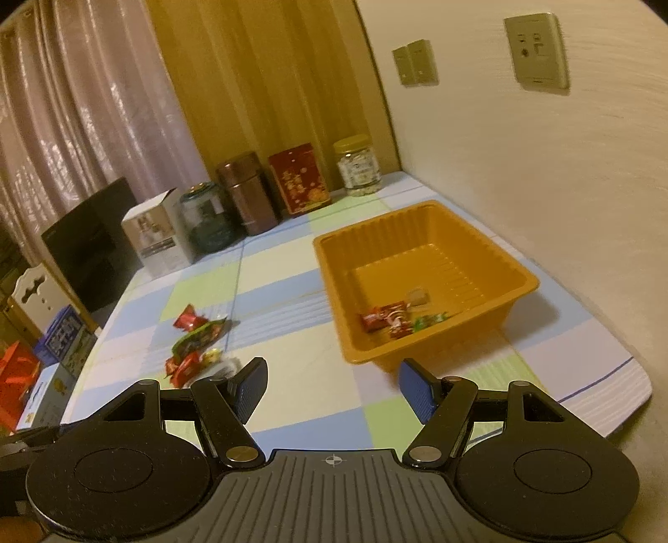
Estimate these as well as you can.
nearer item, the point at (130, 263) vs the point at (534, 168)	The point at (534, 168)
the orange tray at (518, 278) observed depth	294 mm
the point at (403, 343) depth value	269 mm
